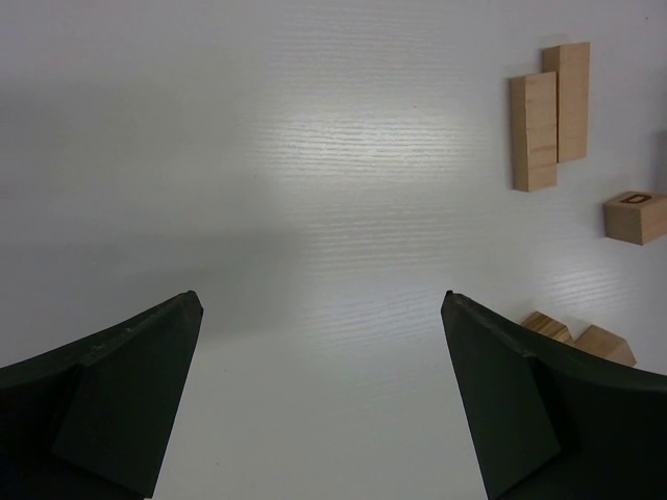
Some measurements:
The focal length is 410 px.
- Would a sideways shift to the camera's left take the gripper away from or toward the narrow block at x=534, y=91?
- Away from.
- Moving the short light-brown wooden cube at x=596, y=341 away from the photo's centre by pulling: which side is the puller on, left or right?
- Right.
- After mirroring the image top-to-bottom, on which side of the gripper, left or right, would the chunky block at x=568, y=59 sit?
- Right.
